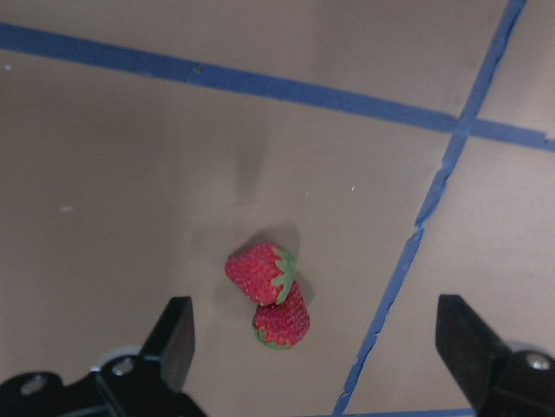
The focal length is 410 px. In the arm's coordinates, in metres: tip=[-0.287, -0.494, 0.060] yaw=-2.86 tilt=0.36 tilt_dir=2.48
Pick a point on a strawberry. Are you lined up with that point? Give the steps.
Strawberry: at (261, 269)
Going straight down, the gripper lands at: (281, 221)
Error right in the image ≈ -0.015 m
Error up in the image ≈ -0.011 m
Image right, in the arm's axes = (cos(yaw), sin(yaw)) = (cos(-2.86), sin(-2.86)) = (-0.961, -0.278)
Image up, in the arm's axes = (-sin(yaw), cos(yaw)) = (0.278, -0.961)
Move = error right · image right + error up · image up = -0.015 · (-0.961, -0.278) + (-0.011) · (0.278, -0.961) = (0.011, 0.015) m
Goal = tip + move = (-0.287, -0.494) + (0.011, 0.015) = (-0.276, -0.479) m
Length of the move = √(0.011² + 0.015²) = 0.019 m
Lined up (within 0.02 m)? 0.019 < 0.02, so yes
